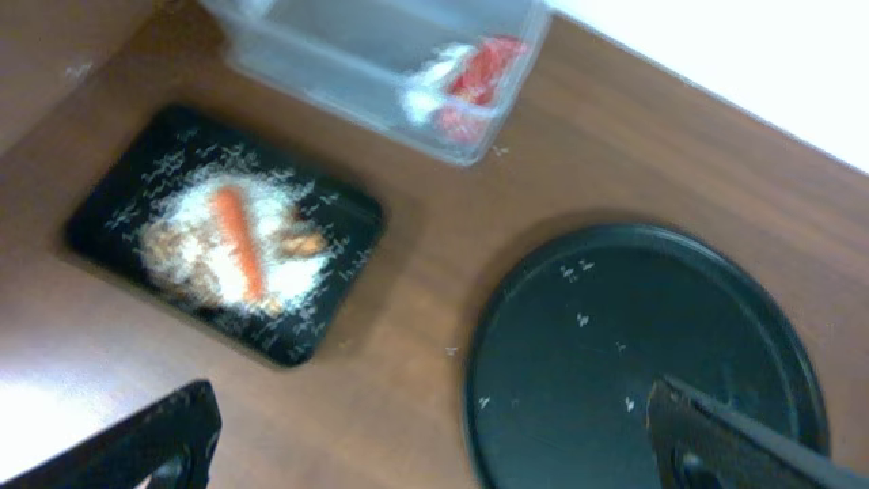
### Imagine arms parked at each side of the frame. Which arm, right or left, would need to stretch more to reach the shallow black tray at (185, 141)?
right

### Pushing it toward the image centre, which direction does the carrot go: left or right?
right

